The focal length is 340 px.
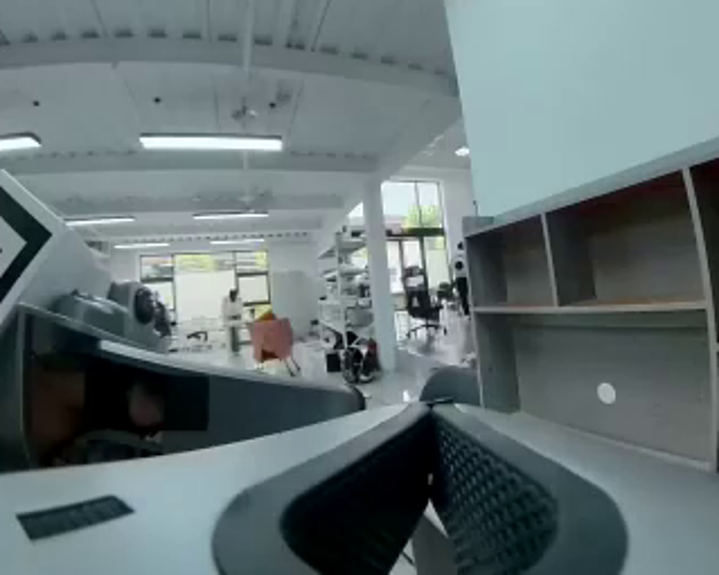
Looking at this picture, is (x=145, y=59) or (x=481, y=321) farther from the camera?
(x=145, y=59)

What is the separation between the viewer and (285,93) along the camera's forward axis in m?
2.684

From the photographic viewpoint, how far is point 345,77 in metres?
2.309

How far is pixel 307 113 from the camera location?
3.024 m

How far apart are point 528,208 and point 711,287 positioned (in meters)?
0.463

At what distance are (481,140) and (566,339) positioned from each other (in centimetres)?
67.5

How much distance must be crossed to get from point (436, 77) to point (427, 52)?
1.036ft

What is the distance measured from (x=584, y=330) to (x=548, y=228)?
0.282 m

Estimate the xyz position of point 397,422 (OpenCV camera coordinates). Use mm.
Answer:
(10, 41, 101)

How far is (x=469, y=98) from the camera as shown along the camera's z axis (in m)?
1.005

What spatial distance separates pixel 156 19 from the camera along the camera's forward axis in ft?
5.512

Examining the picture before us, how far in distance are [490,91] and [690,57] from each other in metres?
0.631

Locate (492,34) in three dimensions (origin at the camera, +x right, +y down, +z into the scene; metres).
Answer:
(0.402, -0.817, 0.850)

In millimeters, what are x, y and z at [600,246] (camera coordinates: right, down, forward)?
(535, -78, 632)

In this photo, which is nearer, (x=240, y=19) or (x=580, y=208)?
(x=580, y=208)

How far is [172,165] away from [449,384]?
3.800m

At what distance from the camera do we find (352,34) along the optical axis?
2.030 m

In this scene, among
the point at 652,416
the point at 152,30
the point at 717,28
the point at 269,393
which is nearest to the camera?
the point at 269,393

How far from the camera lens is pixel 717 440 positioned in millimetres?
326

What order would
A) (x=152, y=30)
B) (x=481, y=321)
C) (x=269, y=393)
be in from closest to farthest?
1. (x=269, y=393)
2. (x=481, y=321)
3. (x=152, y=30)

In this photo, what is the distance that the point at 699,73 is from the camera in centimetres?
33.7

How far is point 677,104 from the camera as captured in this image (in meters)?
0.398
